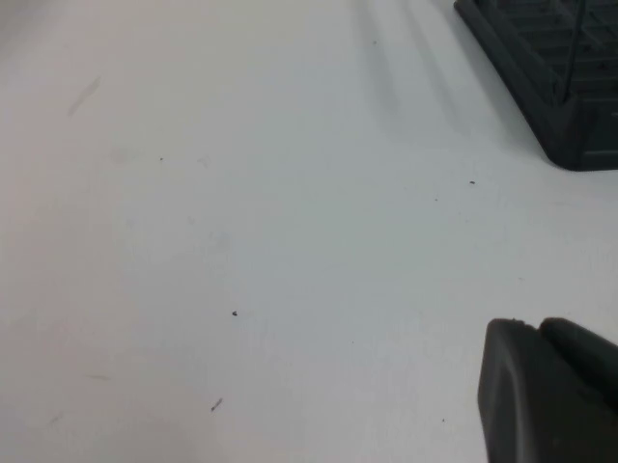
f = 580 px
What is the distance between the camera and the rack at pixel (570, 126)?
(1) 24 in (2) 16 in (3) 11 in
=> 3
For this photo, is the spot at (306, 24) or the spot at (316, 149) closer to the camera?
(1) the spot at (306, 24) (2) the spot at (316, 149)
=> 2
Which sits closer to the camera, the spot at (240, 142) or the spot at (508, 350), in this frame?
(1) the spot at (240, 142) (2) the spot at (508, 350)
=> 2
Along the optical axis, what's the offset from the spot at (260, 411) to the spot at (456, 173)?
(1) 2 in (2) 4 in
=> 2
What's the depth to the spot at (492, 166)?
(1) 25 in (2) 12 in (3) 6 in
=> 2
